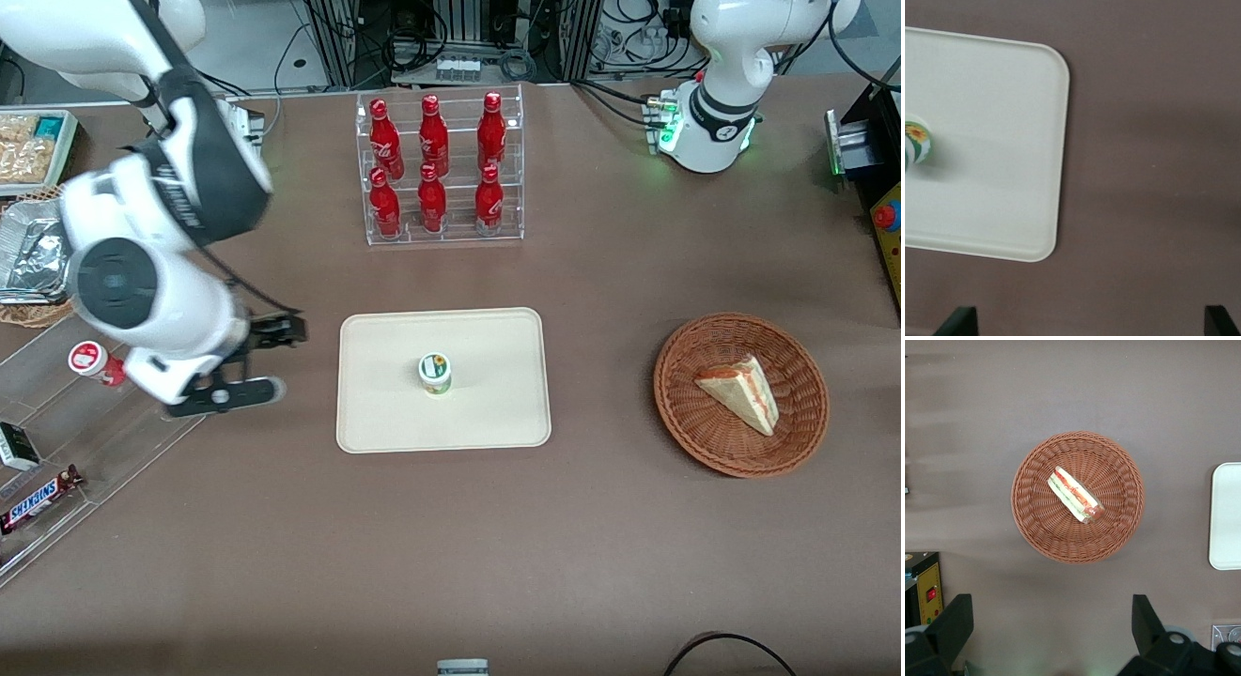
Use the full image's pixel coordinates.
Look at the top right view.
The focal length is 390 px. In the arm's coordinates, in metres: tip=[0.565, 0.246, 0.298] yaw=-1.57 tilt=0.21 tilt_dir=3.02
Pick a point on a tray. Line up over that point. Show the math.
Tray: pixel (993, 74)
Where the gripper would land: (1115, 133)
Gap right in the image: about -0.134 m
Gap up in the image: about 0.069 m
Image right, in the arm's axes = (cos(yaw), sin(yaw)) = (cos(-1.57), sin(-1.57)) = (0.001, -1.000)
Image up, in the arm's axes = (-sin(yaw), cos(yaw)) = (1.000, 0.001)
Move = gap right * image right + gap up * image up = -0.134 * (0.001, -1.000) + 0.069 * (1.000, 0.001) = (0.069, 0.134) m
Goal = tip + move = (0.565, 0.246) + (0.069, 0.134) = (0.634, 0.380) m
Distance to move = sqrt(0.069^2 + 0.134^2) = 0.151 m
Lined up before moving (within 0.02 m)? 0.151 >= 0.02, so no
